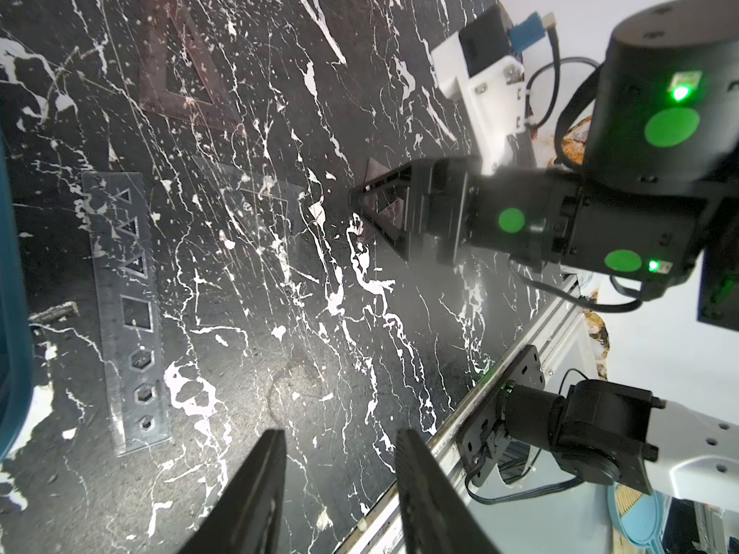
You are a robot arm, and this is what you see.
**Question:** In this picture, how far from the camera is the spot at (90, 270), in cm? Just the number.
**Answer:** 16.8

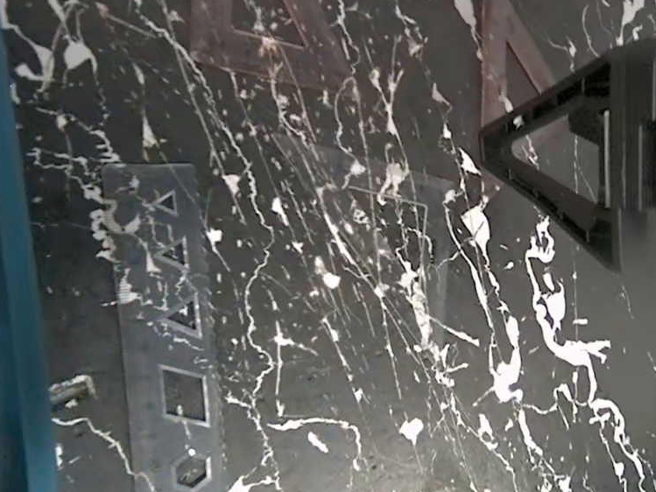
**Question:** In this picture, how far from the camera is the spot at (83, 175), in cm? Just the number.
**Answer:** 24.6

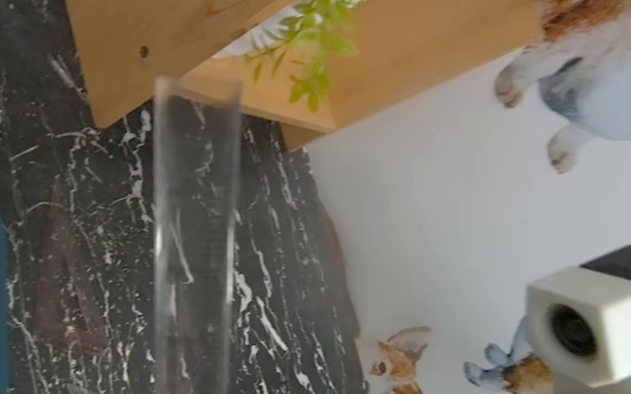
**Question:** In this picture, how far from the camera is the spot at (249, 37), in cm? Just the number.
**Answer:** 34.9

